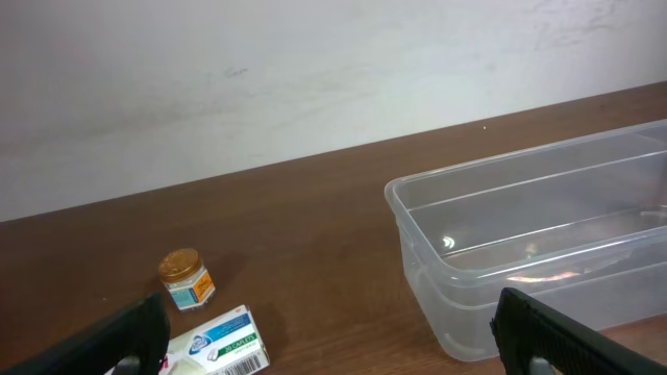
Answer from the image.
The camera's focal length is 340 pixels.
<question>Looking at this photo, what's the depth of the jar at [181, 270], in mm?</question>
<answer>The jar at [181, 270] sits about 314 millimetres away.</answer>
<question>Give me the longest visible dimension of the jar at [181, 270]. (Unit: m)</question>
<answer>It comes to about 0.059 metres.</answer>
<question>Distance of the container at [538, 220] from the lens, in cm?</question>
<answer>34.8 centimetres.</answer>
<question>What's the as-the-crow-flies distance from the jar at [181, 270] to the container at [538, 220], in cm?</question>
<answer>Approximately 35.7 centimetres.</answer>
